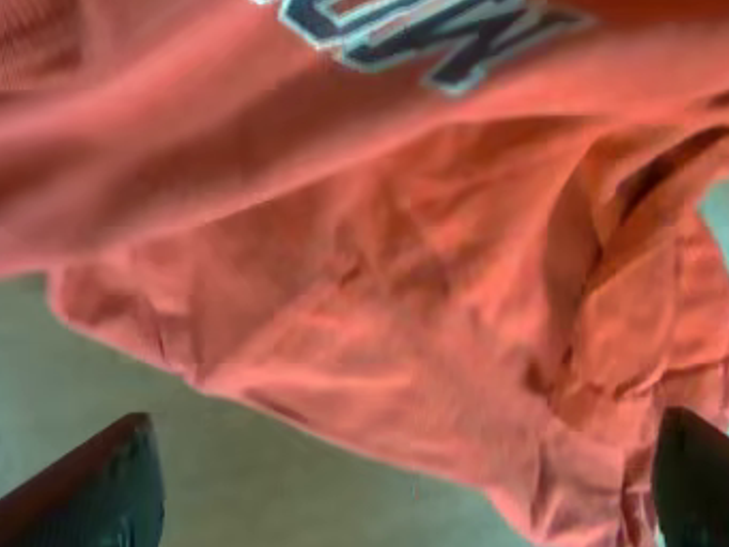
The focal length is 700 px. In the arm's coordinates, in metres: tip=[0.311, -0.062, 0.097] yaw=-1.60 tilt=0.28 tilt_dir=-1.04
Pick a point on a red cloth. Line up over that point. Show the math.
Red cloth: at (370, 229)
Spot straight below the gripper: (327, 228)
Offset right in the picture ≈ 0.013 m
Offset up in the picture ≈ -0.006 m
Picture right, in the arm's axes = (cos(yaw), sin(yaw)) = (cos(-1.60), sin(-1.60)) = (-0.029, -1.000)
Picture up, in the arm's axes = (-sin(yaw), cos(yaw)) = (1.000, -0.029)
Move = offset right × picture right + offset up × picture up = 0.013 × (-0.029, -1.000) + (-0.006) × (1.000, -0.029) = (-0.006, -0.013) m
Target = tip + move = (0.311, -0.062) + (-0.006, -0.013) = (0.305, -0.075) m
Length of the move = √((-0.006)² + (-0.013)²) = 0.014 m
Lined up before moving (within 0.02 m)? 0.014 < 0.02, so yes
